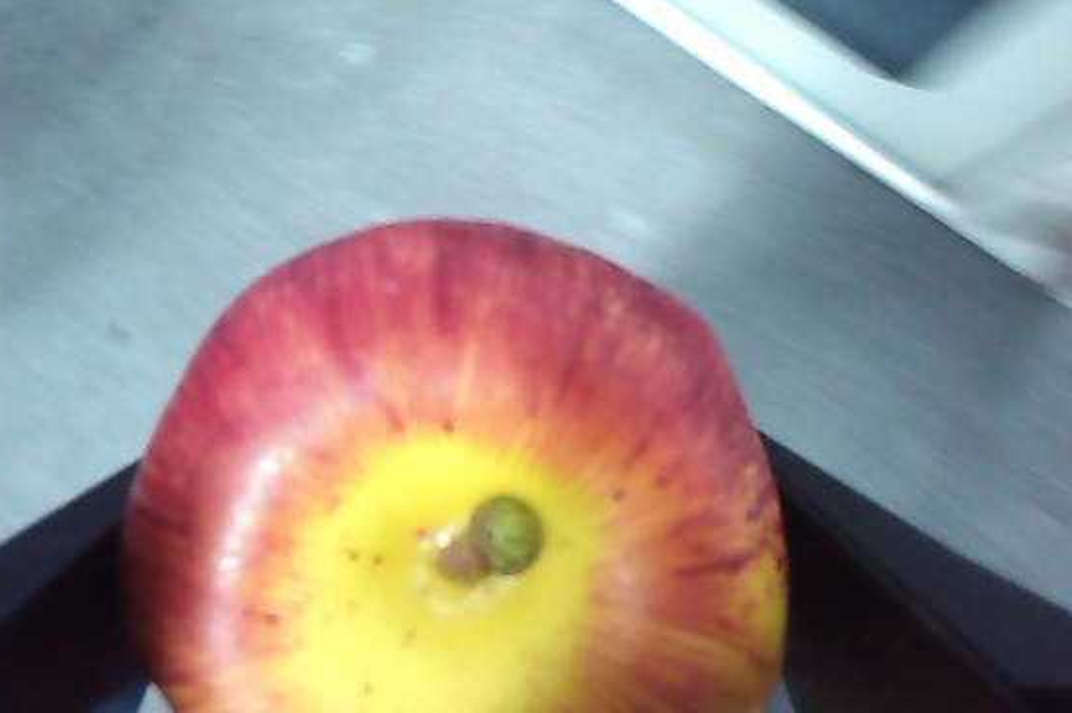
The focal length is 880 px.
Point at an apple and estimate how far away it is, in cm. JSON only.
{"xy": [459, 511], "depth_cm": 7.7}
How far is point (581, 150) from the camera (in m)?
0.321
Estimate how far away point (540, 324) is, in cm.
8.0
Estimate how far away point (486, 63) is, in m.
0.330
